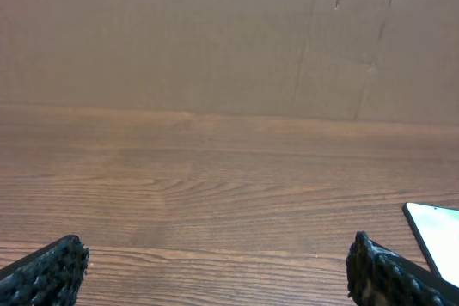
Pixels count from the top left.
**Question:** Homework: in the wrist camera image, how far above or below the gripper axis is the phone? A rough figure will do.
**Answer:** 159 millimetres down in the wrist view.

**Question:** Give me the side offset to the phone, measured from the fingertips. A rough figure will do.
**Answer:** Best guess: 262 millimetres right.

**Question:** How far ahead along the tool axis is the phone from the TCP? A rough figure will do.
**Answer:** Estimated 157 millimetres.

